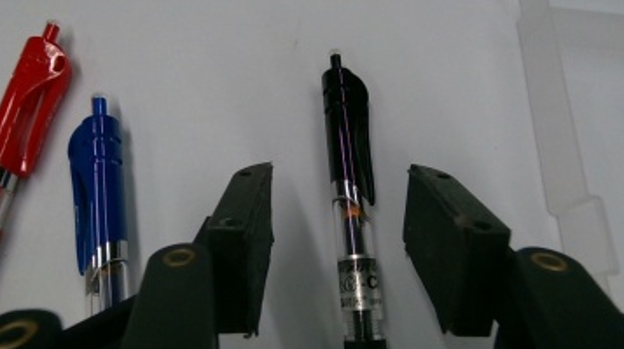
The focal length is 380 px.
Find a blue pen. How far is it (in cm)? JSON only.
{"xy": [95, 143], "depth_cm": 12.0}
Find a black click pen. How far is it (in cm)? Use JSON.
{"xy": [345, 89], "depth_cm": 13.2}
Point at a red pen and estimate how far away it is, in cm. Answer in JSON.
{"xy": [41, 75], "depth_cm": 12.9}
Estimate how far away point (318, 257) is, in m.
0.120
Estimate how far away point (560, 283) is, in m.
0.059
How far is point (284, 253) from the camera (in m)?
0.120
